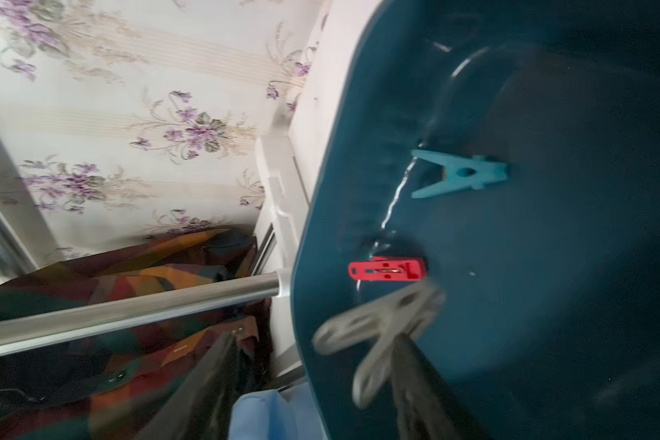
The side of the gripper that the red clothespin at (386, 268) is on is the right.
Counting only the direction the gripper points, the dark teal bin at (341, 161) is ahead of the jaw tips by 115mm.
To center the teal clothespin at (461, 173) on the tool axis, the gripper moves 80mm to the right and 29mm up.
To center the dark teal bin at (341, 161) on the tool axis, the gripper moves 19mm to the right and 21mm up.
The axial distance from the jaws to the red clothespin at (386, 268) is 91mm.
From the look of it, the teal clothespin at (461, 173) is 150mm from the camera.
